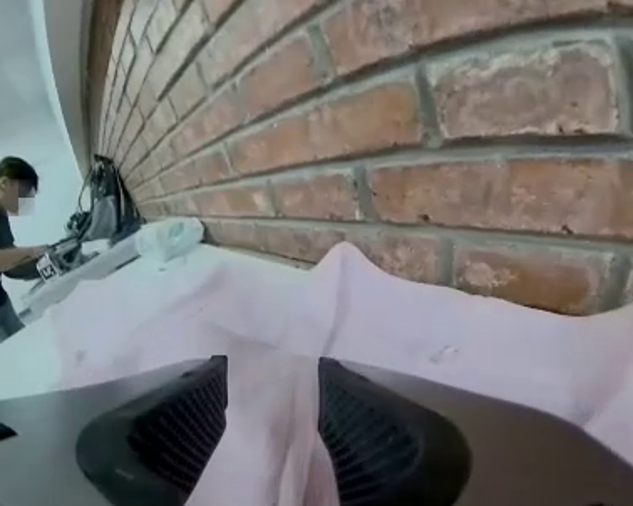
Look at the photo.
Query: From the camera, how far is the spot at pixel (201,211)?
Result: The depth is 0.449 m.
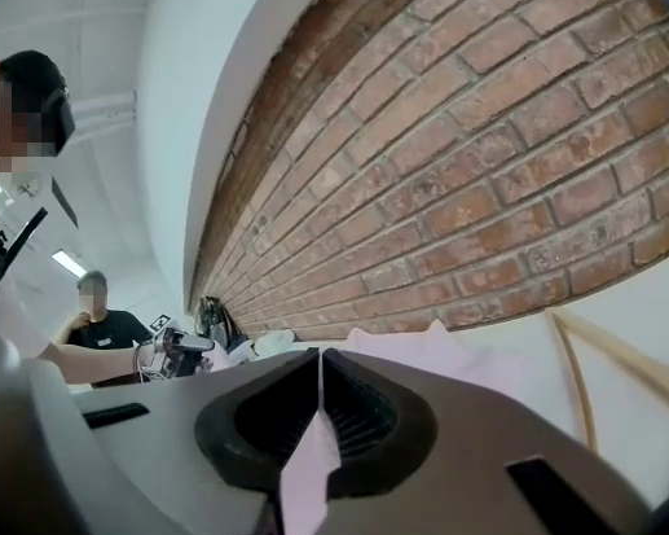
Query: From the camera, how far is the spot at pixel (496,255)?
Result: The depth is 0.261 m.
